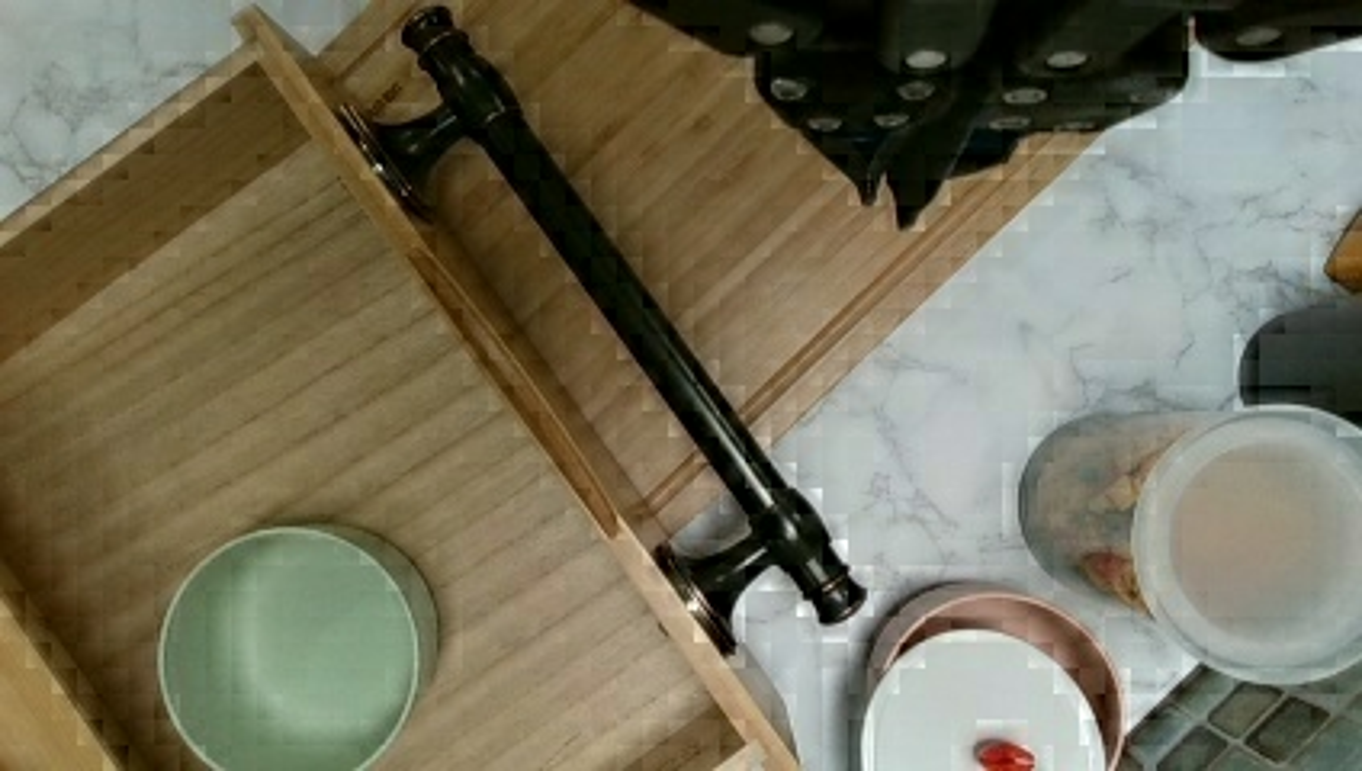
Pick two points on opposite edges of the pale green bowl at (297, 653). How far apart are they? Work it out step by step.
Physical size: about 11.2 cm
Opposite edges: (159, 647), (435, 647)
Size in the image = 435 - 159 = 276 px
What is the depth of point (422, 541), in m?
0.472
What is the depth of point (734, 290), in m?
0.490
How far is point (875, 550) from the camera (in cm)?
50.5
